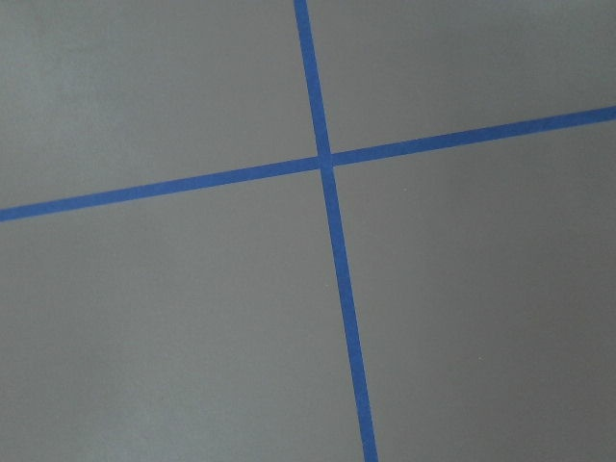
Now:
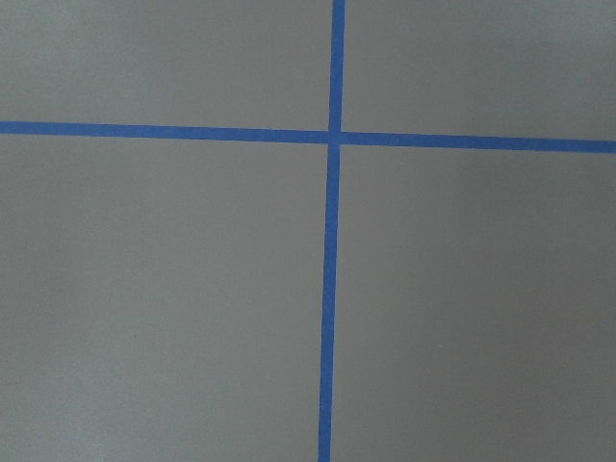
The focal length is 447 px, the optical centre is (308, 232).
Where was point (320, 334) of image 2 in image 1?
[349, 366]
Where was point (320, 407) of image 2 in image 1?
[364, 443]
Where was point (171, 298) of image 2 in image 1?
[192, 355]
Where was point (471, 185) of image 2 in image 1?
[477, 181]
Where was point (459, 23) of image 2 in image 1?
[431, 18]
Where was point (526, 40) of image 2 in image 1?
[505, 21]
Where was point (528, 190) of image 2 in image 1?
[541, 174]
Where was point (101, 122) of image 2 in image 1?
[94, 192]
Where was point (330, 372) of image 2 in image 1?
[367, 404]
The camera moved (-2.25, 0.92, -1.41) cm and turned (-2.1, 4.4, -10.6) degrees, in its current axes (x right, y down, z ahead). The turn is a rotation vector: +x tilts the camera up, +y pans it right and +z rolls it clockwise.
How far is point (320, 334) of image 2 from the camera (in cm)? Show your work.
Match in image 1: (349, 366)
Lens distortion: small
With the camera's turn undone = (349, 366) rotated by (2.1, -4.4, 10.6) degrees = (291, 350)
Shift in x = 291 − 320 = -29 px
Pixels from centre = 291 − 308 = -17 px
Depth = (focal length × move right − pixels from centre × move ahead) ÷ shift = (447 × (-2.25) − (-17) × (-1.41)) ÷ (-29) = (-1005.75 − 23.97) ÷ (-29) = -1029.72 ÷ (-29) = 35.5 cm
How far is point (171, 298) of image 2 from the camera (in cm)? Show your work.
Match in image 1: (192, 355)
Lens distortion: small
With the camera's turn undone = (192, 355) rotated by (2.1, -4.4, 10.6) degrees = (136, 314)
Shift in x = 136 − 171 = -35 px
Pixels from centre = 136 − 308 = -172 px
Depth = (focal length × move right − pixels from centre × move ahead) ÷ shift = (447 × (-2.25) − (-172) × (-1.41)) ÷ (-35) = (-1005.75 − 242.52) ÷ (-35) = -1248.27 ÷ (-35) = 35.7 cm
